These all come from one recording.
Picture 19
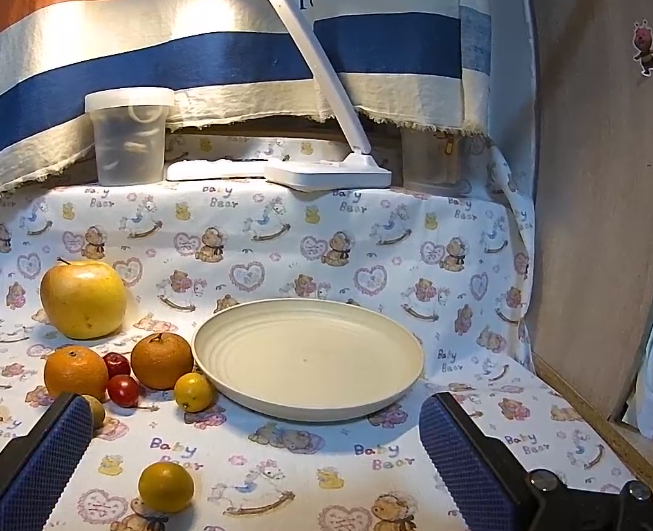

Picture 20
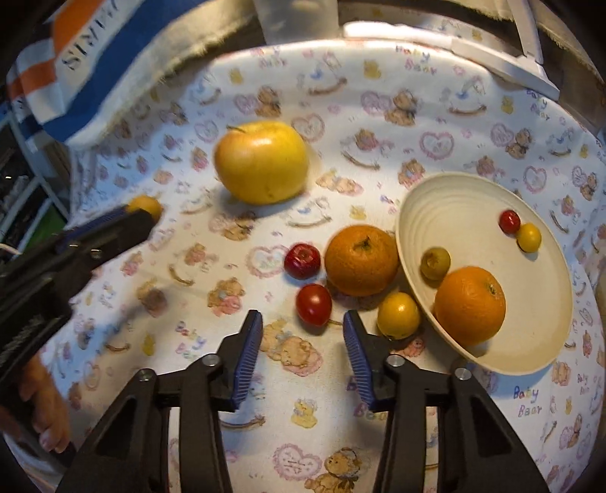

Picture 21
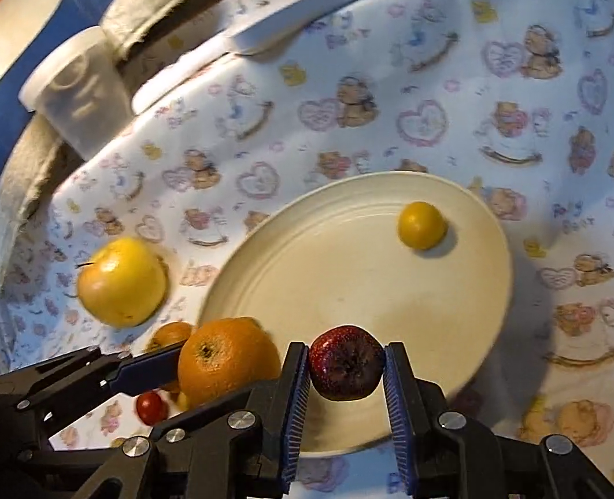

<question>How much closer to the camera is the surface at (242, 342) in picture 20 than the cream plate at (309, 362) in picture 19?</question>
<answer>246 mm</answer>
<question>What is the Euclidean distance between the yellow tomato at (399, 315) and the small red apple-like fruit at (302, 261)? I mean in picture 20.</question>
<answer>About 74 mm</answer>
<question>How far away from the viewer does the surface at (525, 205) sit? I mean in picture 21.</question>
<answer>About 206 mm</answer>
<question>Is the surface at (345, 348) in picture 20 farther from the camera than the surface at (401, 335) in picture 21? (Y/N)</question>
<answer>N</answer>
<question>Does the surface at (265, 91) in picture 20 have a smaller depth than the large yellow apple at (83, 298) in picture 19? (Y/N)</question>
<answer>Y</answer>
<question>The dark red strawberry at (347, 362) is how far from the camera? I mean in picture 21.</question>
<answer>About 109 mm</answer>
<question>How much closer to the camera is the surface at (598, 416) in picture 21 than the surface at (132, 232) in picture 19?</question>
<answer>273 mm</answer>
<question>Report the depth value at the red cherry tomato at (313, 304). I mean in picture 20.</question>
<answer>About 141 mm</answer>
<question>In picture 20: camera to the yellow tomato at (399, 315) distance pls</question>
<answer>About 124 mm</answer>
